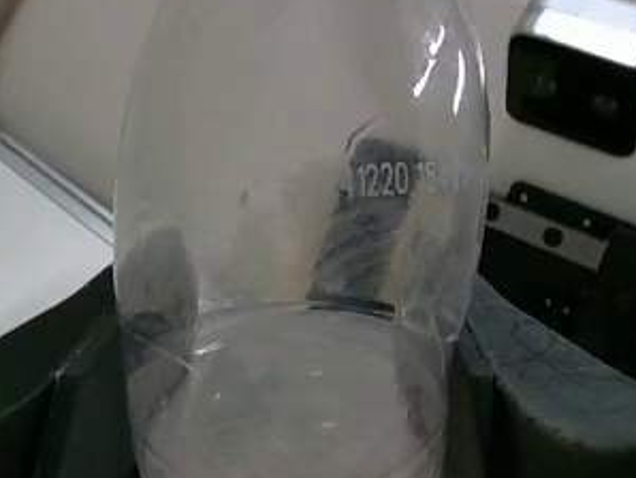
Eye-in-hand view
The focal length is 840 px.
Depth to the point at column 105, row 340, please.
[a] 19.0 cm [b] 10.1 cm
[b] 10.1 cm
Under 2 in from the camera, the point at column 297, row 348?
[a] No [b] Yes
[a] No
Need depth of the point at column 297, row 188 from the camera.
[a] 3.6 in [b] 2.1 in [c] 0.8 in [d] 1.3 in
[a] 3.6 in
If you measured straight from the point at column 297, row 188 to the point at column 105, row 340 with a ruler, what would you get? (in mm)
30 mm
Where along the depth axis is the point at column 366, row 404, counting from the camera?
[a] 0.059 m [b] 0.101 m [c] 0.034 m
[b] 0.101 m
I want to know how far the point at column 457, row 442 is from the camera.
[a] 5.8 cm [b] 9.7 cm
[b] 9.7 cm
